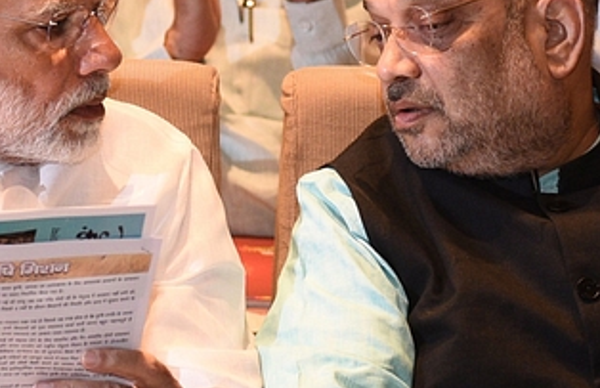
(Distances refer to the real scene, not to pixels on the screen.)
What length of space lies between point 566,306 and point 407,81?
0.42 metres

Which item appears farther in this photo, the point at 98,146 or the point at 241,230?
the point at 241,230

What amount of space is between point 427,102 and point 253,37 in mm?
1360

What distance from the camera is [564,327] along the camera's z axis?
7.47 ft

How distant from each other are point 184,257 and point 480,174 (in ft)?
1.52

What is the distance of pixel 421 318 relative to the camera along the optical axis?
2.28 m

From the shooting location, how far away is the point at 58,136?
2.27 m

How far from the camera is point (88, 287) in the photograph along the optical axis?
1.73 m

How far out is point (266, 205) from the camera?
11.3ft

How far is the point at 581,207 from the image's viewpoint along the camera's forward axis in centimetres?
243

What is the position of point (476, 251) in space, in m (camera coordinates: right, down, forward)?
(0.26, 0.08, 2.35)

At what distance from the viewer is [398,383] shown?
2.22m

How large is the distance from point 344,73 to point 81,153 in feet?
2.13

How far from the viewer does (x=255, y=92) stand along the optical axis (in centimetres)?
371

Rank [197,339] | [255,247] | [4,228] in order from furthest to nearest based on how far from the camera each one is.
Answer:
[255,247]
[197,339]
[4,228]

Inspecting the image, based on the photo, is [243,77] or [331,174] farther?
[243,77]

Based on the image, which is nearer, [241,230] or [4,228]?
[4,228]

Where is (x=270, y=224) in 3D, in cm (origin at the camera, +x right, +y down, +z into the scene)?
(-6, 7, 344)

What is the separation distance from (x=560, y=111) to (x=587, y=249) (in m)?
0.26

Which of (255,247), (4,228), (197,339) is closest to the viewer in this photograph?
(4,228)

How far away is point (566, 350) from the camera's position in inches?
89.5

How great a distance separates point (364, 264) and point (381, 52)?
396mm

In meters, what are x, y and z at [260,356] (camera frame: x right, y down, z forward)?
(-0.06, 0.24, 2.33)
